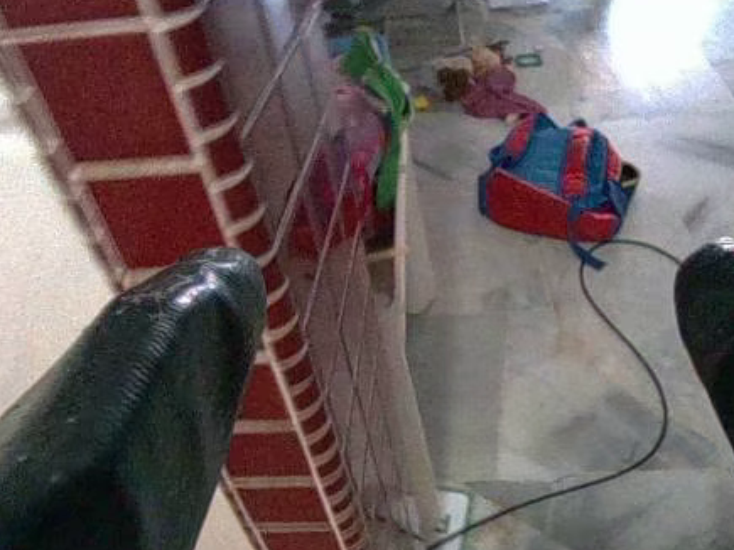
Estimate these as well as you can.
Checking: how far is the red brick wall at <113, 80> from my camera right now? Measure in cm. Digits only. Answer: 22.5
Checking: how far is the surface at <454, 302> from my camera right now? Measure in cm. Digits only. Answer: 113.0
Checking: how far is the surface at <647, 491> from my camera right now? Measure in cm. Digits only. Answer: 85.1
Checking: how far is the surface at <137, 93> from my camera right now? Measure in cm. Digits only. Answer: 22.7
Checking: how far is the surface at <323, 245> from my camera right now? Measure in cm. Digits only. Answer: 36.0
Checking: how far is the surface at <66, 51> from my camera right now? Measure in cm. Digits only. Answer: 22.1
